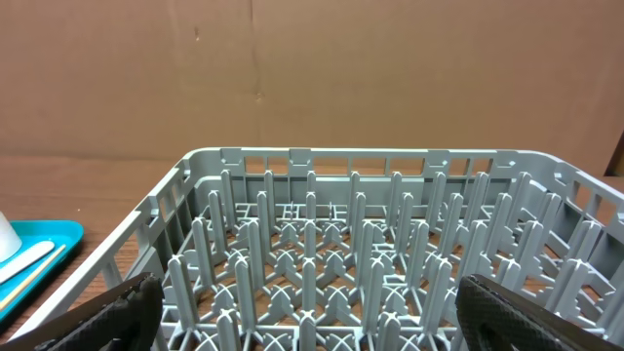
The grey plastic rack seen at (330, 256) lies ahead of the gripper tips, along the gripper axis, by 8 inches.
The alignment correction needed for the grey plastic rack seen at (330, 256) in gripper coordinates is 1 inch to the right and 6 inches down.
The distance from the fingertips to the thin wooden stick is 16 inches.
